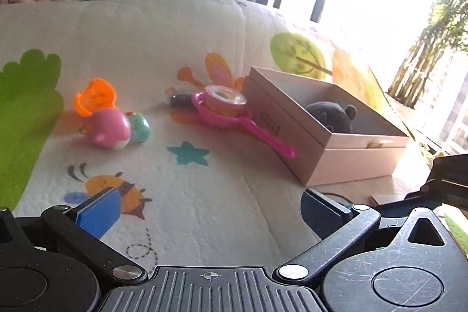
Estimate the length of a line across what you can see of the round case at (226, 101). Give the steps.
Physical size ≈ 5.7 cm
Edge pixels: (202, 96), (246, 106)
Size in pixels = √((246 − 202)² + (106 − 96)²) = 45 px
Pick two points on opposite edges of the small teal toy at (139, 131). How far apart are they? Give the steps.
Physical size ≈ 3.1 cm
Edge pixels: (136, 113), (141, 143)
Size in pixels = √((141 − 136)² + (143 − 113)²) = 30 px
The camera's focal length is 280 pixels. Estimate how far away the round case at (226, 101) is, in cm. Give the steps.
Distance from the camera = focal length × physical size / size in pixels = 280 × 5.7 / 45 = 35.5 cm
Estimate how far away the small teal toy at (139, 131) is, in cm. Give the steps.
Distance from the camera = focal length × physical size / size in pixels = 280 × 3.1 / 30 = 28.9 cm
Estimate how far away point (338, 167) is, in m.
0.301
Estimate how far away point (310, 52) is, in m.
0.605
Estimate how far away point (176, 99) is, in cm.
39.1
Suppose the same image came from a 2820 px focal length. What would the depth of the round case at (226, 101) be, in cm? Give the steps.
Distance from the camera = focal length × physical size / size in pixels = 2820 × 5.7 / 45 = 357.2 cm
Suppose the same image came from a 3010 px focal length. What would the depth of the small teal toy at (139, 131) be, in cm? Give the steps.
Distance from the camera = focal length × physical size / size in pixels = 3010 × 3.1 / 30 = 311.0 cm
